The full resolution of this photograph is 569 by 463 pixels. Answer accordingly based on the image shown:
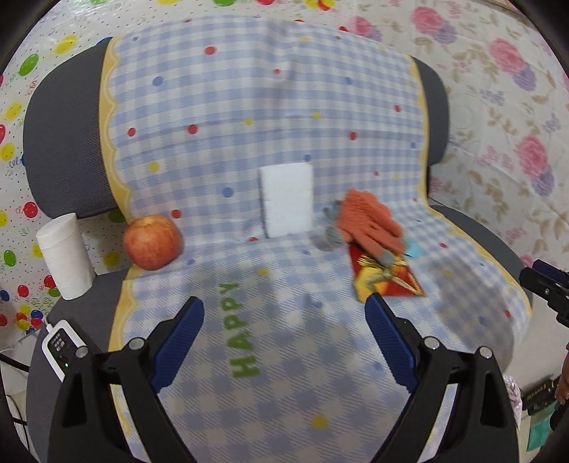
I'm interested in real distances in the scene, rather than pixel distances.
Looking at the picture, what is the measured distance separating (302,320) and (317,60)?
13.85 inches

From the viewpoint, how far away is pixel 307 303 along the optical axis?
0.205 m

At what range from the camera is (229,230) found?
31.8 centimetres

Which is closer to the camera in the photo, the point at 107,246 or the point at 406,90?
the point at 406,90

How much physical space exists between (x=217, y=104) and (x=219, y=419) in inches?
12.65

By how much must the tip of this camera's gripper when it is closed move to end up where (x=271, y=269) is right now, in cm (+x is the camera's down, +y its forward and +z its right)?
(-0.2, 11.7, -1.3)

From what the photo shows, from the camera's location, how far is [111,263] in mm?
399

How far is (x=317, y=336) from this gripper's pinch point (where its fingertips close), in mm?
74

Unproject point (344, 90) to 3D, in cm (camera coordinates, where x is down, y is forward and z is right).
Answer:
(-23.6, 27.7, 9.5)

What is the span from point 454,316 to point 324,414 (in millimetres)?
182

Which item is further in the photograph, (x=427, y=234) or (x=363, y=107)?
(x=427, y=234)

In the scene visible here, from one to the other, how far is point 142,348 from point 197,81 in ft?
0.920

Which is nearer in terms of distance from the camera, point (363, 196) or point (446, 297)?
point (446, 297)

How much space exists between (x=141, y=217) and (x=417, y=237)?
0.435 m

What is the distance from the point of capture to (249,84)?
0.223 m

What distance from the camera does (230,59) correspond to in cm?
20.2

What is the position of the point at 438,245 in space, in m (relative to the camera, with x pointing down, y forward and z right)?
(0.009, 0.298, 0.257)

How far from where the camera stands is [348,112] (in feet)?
0.969

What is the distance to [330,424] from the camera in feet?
0.377

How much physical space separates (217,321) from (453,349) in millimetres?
242

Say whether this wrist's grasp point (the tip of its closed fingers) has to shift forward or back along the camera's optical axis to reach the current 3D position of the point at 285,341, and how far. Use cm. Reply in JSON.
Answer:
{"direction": "forward", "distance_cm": 4.6}

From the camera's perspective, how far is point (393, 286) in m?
0.216

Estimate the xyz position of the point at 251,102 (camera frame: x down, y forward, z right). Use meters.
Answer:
(-0.174, 0.235, -0.040)

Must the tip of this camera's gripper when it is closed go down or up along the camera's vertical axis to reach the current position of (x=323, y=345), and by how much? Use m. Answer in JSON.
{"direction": "down", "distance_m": 0.054}

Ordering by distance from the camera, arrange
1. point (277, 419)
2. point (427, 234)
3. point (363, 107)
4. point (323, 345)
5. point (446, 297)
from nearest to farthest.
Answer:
point (277, 419) < point (323, 345) < point (446, 297) < point (363, 107) < point (427, 234)

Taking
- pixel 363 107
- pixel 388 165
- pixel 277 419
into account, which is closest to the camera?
pixel 277 419

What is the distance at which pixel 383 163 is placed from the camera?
0.361m
